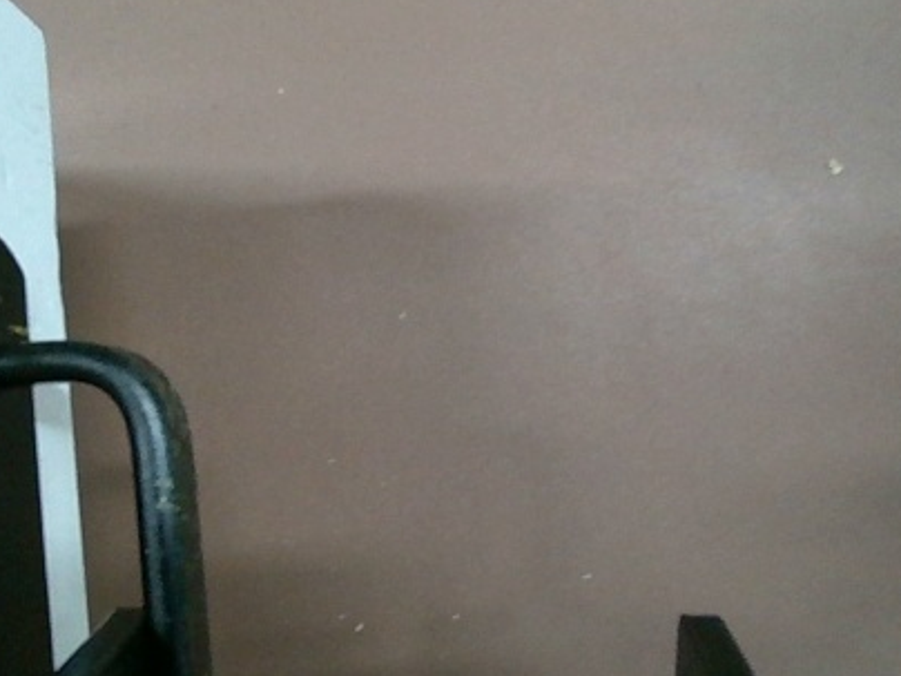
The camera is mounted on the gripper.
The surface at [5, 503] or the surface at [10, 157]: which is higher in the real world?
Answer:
The surface at [5, 503]
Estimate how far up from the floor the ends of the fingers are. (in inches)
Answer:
5.1 inches
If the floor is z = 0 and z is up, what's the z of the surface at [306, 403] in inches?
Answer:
0.0 inches
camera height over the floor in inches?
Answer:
11.7 inches
